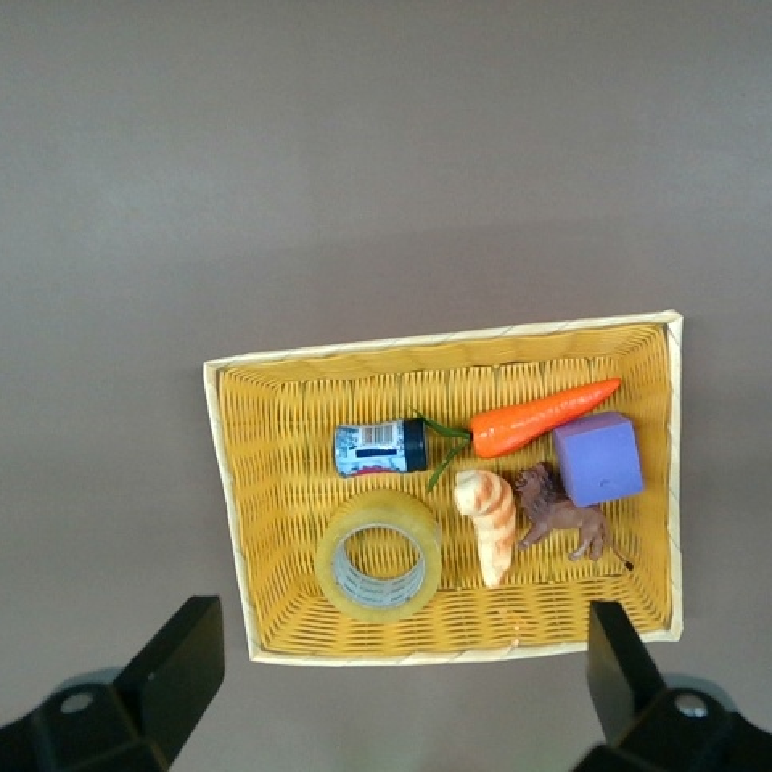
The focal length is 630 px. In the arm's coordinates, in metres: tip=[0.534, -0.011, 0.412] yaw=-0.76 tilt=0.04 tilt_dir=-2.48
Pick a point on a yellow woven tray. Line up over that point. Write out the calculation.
Yellow woven tray: at (279, 402)
Going straight down, the gripper lands at: (439, 383)
Error right in the picture ≈ -0.145 m
Error up in the picture ≈ -0.015 m
Picture right, in the arm's axes = (cos(yaw), sin(yaw)) = (cos(-0.76), sin(-0.76)) = (0.725, -0.689)
Picture up, in the arm's axes = (-sin(yaw), cos(yaw)) = (0.689, 0.725)
Move = error right * picture right + error up * picture up = -0.145 * (0.725, -0.689) + (-0.015) * (0.689, 0.725) = (-0.115, 0.089) m
New position = tip + move = (0.534, -0.011) + (-0.115, 0.089) = (0.419, 0.078) m
Distance to move = sqrt((-0.115)^2 + 0.089^2) = 0.145 m
Lined up before moving (within 0.02 m)? 0.145 >= 0.02, so no
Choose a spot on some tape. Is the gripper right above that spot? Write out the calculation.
Tape: at (372, 599)
Going straight down, the gripper lands at: (439, 383)
Error right in the picture ≈ -0.064 m
Error up in the picture ≈ -0.191 m
Picture right, in the arm's axes = (cos(yaw), sin(yaw)) = (cos(-0.76), sin(-0.76)) = (0.725, -0.689)
Picture up, in the arm's axes = (-sin(yaw), cos(yaw)) = (0.689, 0.725)
Move = error right * picture right + error up * picture up = -0.064 * (0.725, -0.689) + (-0.191) * (0.689, 0.725) = (-0.178, -0.094) m
New position = tip + move = (0.534, -0.011) + (-0.178, -0.094) = (0.356, -0.105) m
Distance to move = sqrt((-0.178)^2 + (-0.094)^2) = 0.201 m
Lined up (within 0.02 m)? 0.201 >= 0.02, so no
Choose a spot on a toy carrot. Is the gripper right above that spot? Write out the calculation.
Toy carrot: at (500, 430)
Going straight down, the gripper lands at: (439, 383)
Error right in the picture ≈ 0.053 m
Error up in the picture ≈ -0.037 m
Picture right, in the arm's axes = (cos(yaw), sin(yaw)) = (cos(-0.76), sin(-0.76)) = (0.725, -0.689)
Picture up, in the arm's axes = (-sin(yaw), cos(yaw)) = (0.689, 0.725)
Move = error right * picture right + error up * picture up = 0.053 * (0.725, -0.689) + (-0.037) * (0.689, 0.725) = (0.013, -0.063) m
New position = tip + move = (0.534, -0.011) + (0.013, -0.063) = (0.547, -0.074) m
Distance to move = sqrt(0.013^2 + (-0.063)^2) = 0.064 m
Lined up (within 0.02 m)? 0.064 >= 0.02, so no
